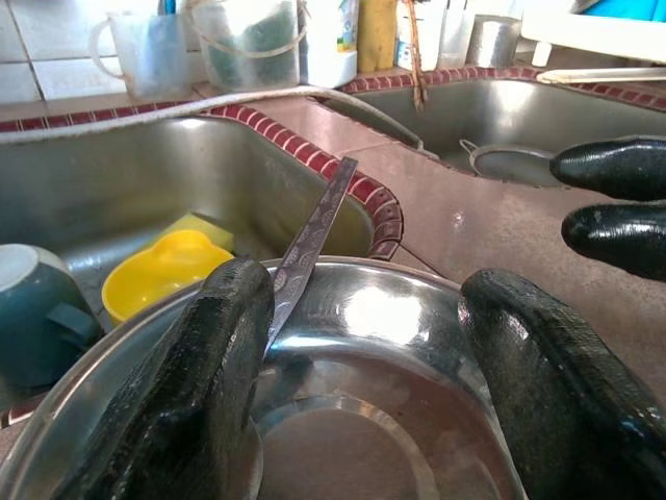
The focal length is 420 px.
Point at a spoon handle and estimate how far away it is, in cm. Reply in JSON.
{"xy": [311, 233], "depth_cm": 17.0}
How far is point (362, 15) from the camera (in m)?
0.56
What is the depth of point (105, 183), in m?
0.42
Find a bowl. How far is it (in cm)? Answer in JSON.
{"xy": [355, 324], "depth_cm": 16.1}
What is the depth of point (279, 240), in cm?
42.3
